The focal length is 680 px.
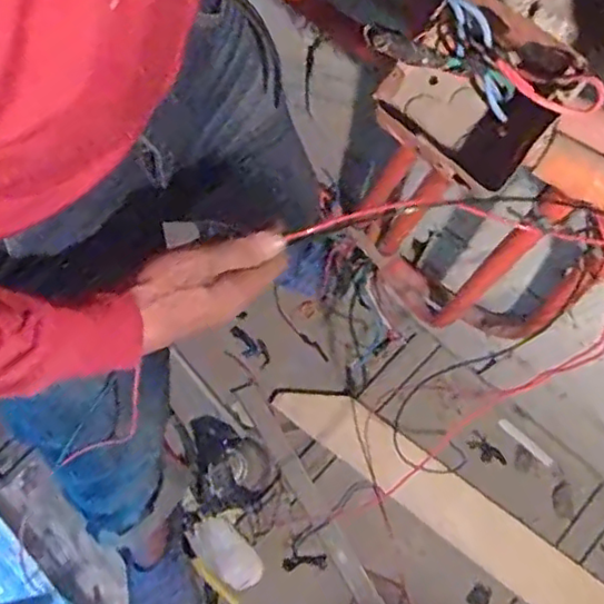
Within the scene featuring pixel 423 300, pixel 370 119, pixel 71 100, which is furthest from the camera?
pixel 423 300

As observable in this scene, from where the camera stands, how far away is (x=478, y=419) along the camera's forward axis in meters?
1.312

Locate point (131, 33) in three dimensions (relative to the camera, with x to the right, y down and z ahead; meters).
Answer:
(-0.089, -0.140, 0.343)

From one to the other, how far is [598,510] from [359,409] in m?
0.460

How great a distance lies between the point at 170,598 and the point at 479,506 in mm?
557

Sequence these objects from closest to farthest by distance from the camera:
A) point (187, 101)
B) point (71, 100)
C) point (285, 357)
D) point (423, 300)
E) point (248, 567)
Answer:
point (71, 100) < point (187, 101) < point (423, 300) < point (248, 567) < point (285, 357)

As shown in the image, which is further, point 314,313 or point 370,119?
point 314,313

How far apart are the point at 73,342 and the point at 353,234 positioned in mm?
655

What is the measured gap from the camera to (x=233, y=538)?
3.975 feet

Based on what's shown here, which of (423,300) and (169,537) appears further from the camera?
(169,537)

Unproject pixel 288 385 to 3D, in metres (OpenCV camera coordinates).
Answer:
(-0.025, 0.155, 1.314)

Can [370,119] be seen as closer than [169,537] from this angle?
Yes

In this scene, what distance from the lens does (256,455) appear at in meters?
1.273

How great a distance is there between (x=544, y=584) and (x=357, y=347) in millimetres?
510

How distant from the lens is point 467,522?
126.4 cm

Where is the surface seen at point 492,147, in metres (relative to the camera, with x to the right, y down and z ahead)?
(0.127, -0.103, 0.446)

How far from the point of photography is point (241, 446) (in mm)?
1267

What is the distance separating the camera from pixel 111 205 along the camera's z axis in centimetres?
54.6

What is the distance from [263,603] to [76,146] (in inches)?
41.46

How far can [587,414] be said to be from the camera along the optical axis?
3.528 ft

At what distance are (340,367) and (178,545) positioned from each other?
1.389 feet

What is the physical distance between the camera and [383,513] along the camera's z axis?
4.175 ft

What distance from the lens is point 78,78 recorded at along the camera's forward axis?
324mm
